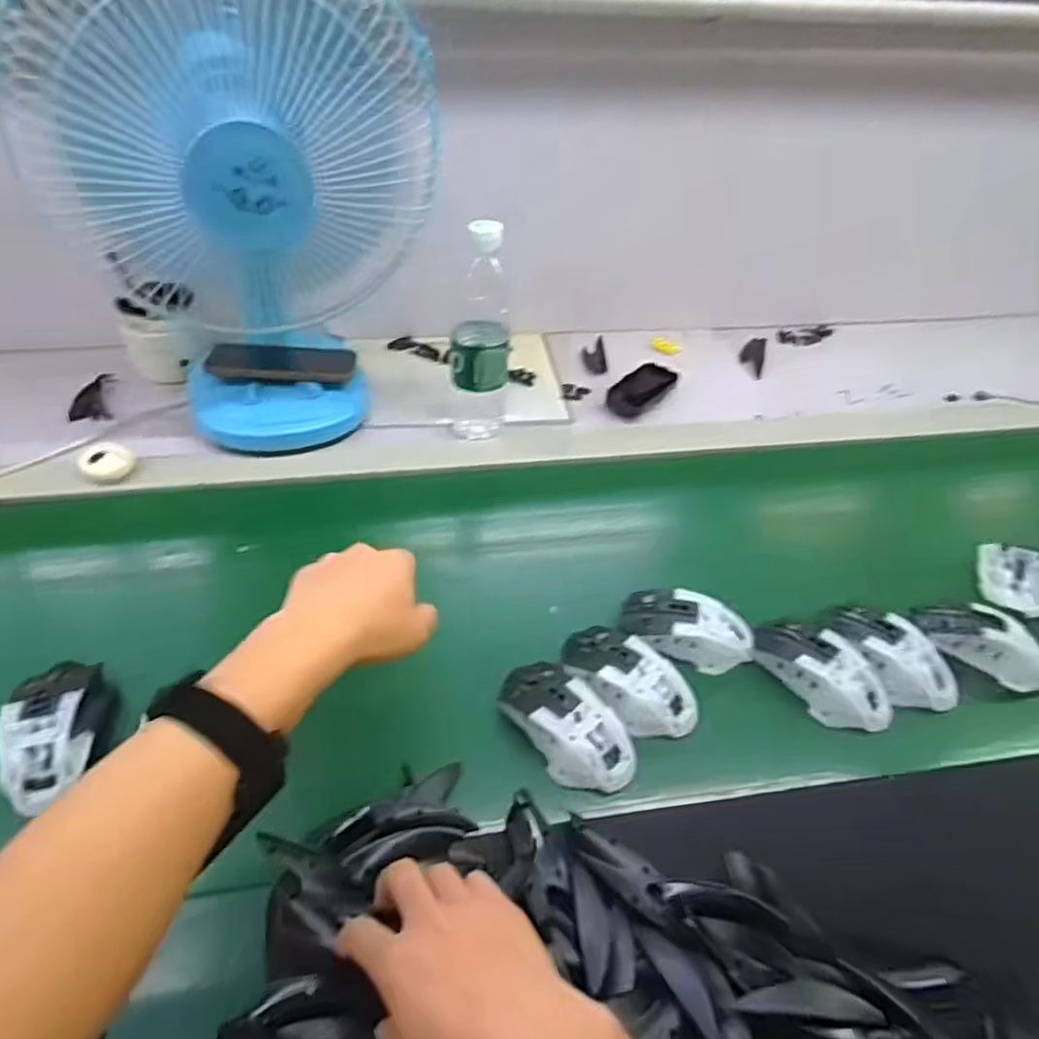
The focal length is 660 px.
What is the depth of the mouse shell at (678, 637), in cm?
57.2
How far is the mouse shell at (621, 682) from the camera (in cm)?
53.8
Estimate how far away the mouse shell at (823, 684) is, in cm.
55.2
